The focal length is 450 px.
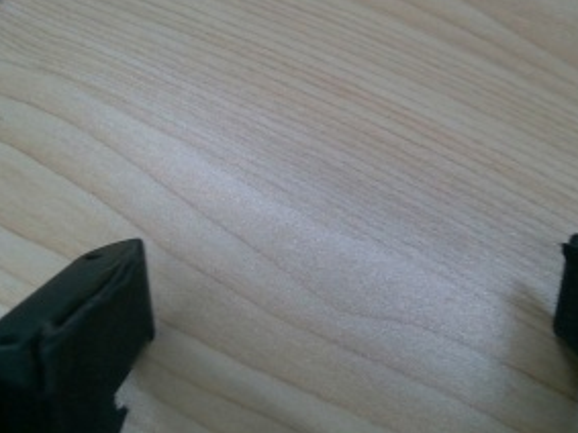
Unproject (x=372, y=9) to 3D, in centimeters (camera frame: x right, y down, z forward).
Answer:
(2.7, -6.8, 14.4)

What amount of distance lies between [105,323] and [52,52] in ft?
0.365

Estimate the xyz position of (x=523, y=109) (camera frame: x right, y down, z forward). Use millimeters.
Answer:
(67, -30, 122)

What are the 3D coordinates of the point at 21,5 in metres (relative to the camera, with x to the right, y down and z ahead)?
(-0.091, -0.072, 0.156)

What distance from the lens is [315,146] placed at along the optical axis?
0.396 ft

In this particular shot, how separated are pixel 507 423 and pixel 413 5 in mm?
125

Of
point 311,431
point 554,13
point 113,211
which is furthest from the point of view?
point 554,13

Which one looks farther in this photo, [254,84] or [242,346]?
[254,84]

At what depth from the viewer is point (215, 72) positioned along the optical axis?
13.5 cm

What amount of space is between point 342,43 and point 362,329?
0.088 m

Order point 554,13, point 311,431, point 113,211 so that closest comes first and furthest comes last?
point 311,431 → point 113,211 → point 554,13

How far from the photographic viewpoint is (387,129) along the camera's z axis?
122mm

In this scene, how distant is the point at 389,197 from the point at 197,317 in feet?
0.182

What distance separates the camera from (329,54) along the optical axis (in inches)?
5.35

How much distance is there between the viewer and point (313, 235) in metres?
0.109

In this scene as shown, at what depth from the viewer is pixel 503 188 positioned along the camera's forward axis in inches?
4.41

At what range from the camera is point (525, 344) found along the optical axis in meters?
0.095

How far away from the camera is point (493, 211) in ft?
0.359

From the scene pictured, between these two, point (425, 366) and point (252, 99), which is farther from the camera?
point (252, 99)

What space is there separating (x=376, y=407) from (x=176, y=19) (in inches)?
5.12

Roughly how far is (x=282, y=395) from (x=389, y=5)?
0.124 m

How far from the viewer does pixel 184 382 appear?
0.096 meters

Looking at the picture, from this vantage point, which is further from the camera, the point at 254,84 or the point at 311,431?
the point at 254,84
